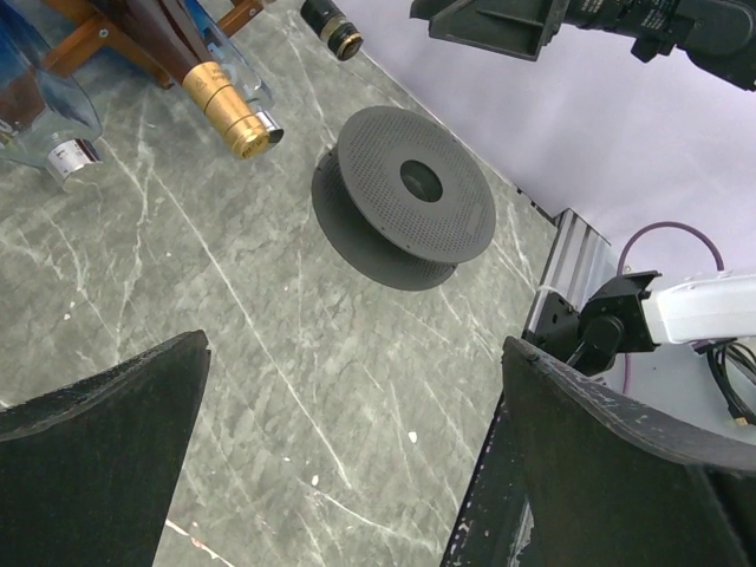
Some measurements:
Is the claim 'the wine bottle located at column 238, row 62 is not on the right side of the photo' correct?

yes

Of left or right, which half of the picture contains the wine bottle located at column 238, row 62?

left

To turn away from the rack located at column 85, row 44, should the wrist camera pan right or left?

right

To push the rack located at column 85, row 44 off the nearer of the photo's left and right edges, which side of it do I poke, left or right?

right

